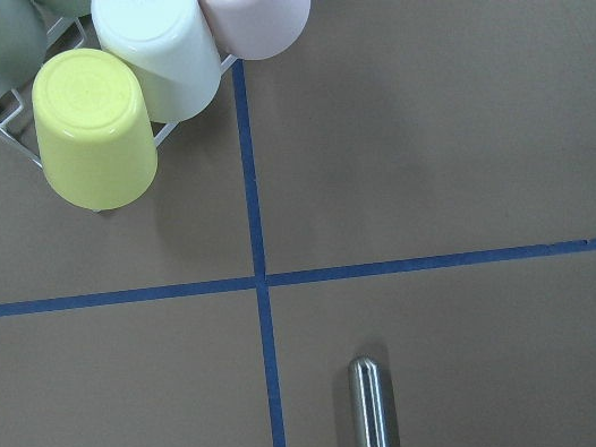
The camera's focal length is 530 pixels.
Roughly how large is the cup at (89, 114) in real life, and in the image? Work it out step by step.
Physical size: about 9.8 cm
Opposite edges: (77, 50), (109, 209)
Size in pixels = sqrt((109 - 77)^2 + (209 - 50)^2) = 162 px
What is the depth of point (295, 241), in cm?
43.0
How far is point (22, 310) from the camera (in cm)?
43.0
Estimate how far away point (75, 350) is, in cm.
42.6
